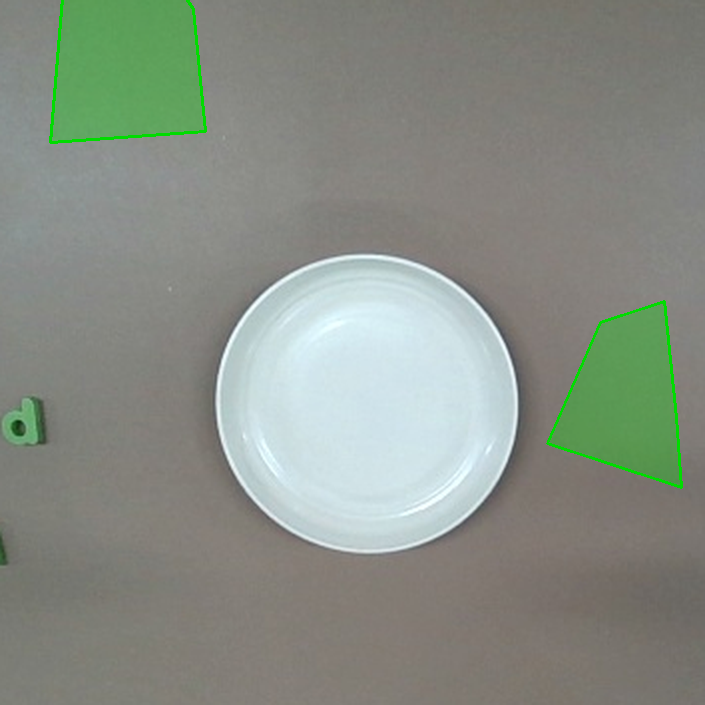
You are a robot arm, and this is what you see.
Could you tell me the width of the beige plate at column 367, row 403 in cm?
20.1
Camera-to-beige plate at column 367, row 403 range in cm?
52.8
